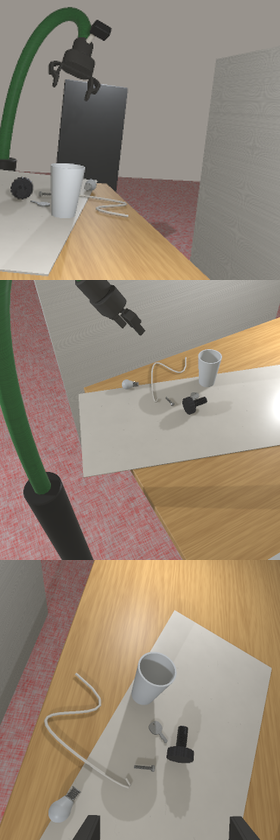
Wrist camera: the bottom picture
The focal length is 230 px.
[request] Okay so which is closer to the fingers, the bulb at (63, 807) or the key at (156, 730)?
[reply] The bulb.
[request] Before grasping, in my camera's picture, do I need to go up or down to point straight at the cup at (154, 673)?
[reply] Up.
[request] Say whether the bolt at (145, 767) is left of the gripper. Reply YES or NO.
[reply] YES.
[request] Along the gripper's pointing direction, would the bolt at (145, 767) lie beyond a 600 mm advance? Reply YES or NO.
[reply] NO.
